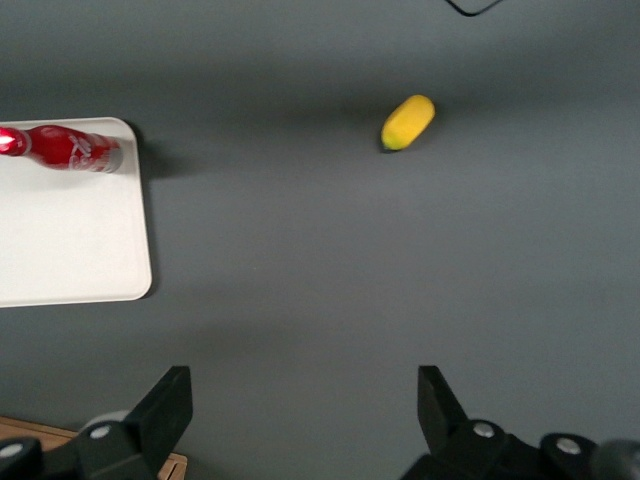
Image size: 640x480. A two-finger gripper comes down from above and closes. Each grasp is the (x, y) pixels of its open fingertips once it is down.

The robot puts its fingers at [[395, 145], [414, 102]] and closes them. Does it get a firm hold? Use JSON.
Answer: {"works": false, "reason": "too_narrow"}

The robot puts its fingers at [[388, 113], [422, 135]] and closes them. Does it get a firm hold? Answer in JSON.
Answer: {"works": true}

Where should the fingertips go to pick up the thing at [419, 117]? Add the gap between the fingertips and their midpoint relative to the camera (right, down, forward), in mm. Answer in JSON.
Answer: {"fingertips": [[388, 108], [421, 139]], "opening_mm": 65, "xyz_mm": [114, -165, 545]}

